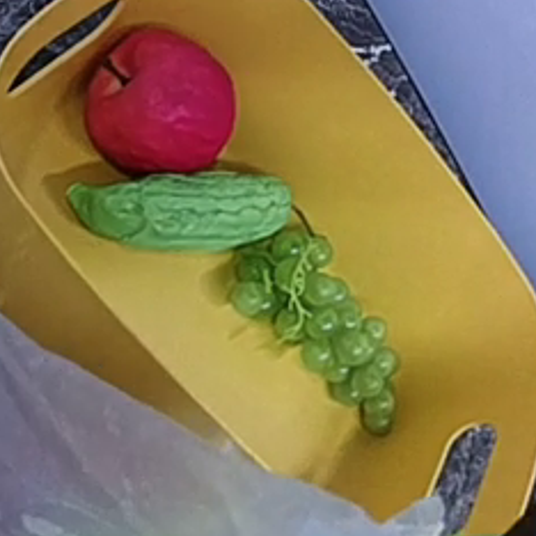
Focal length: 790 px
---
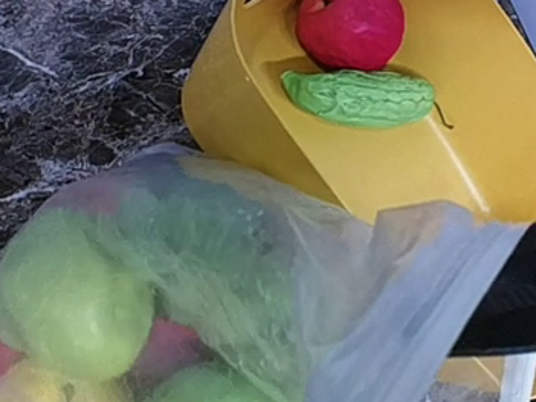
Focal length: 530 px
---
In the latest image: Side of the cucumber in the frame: right.
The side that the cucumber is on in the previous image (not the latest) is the left.
